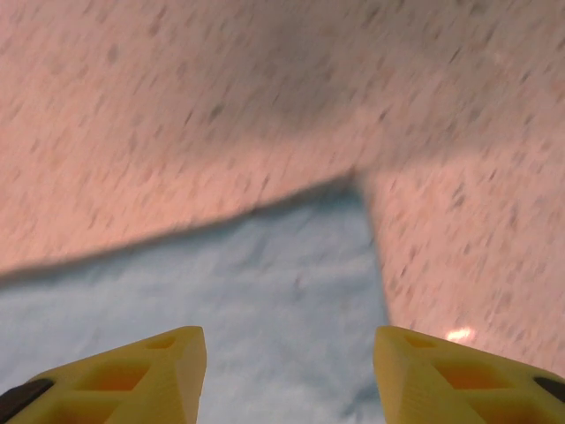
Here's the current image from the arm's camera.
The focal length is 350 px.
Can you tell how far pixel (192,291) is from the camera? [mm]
157 millimeters or so.

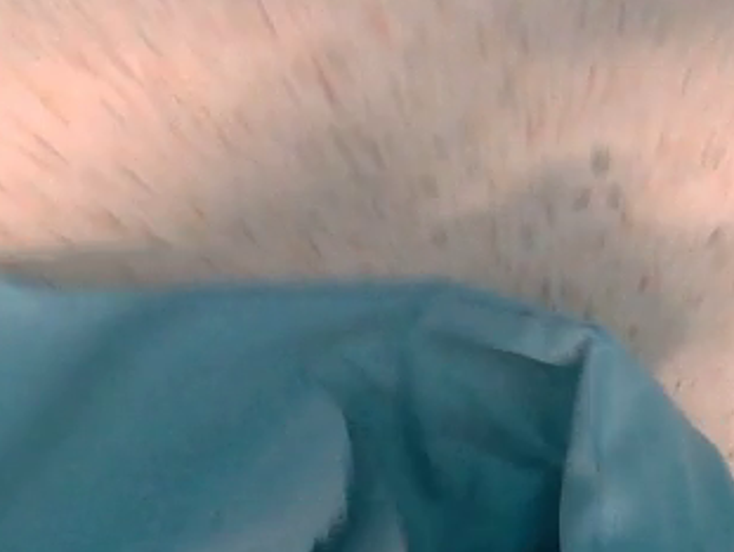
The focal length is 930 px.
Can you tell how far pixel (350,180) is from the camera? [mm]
219 millimeters or so.

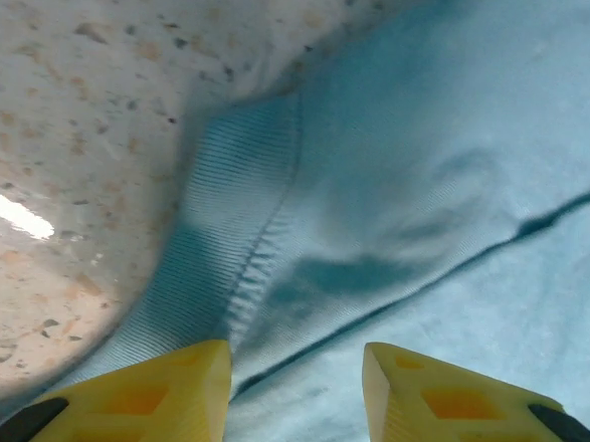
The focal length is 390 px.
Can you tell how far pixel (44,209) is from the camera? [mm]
83 millimeters or so.

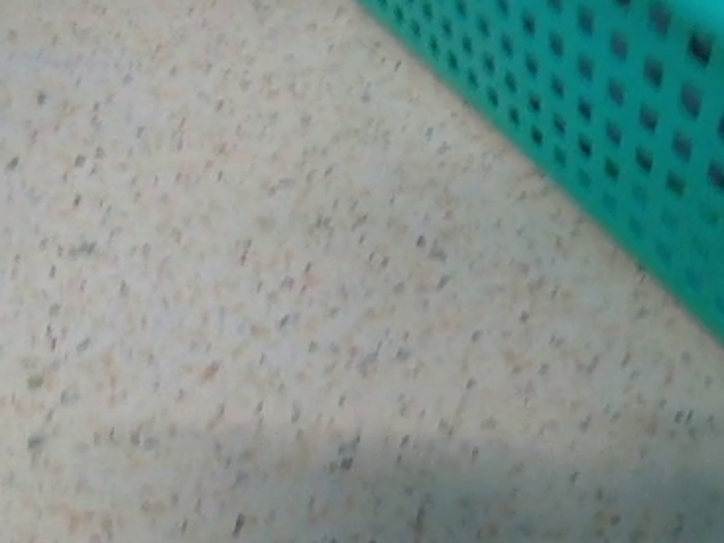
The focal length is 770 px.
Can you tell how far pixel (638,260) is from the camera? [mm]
216 millimeters or so.

